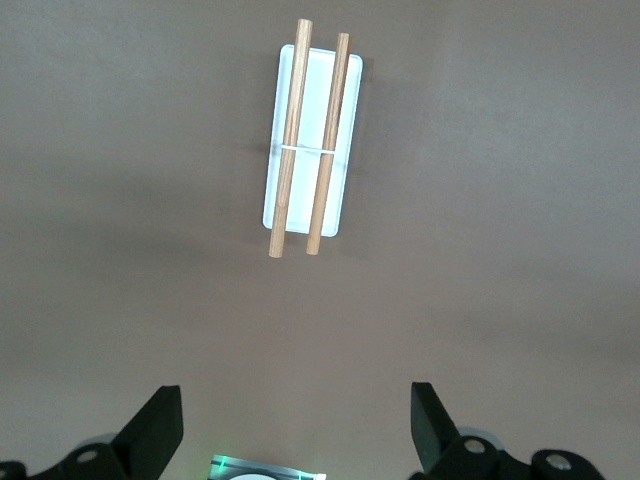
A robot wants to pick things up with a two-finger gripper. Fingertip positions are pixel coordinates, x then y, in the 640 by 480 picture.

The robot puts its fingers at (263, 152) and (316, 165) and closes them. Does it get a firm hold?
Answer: Yes

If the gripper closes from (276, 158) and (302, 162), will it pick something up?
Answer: Yes

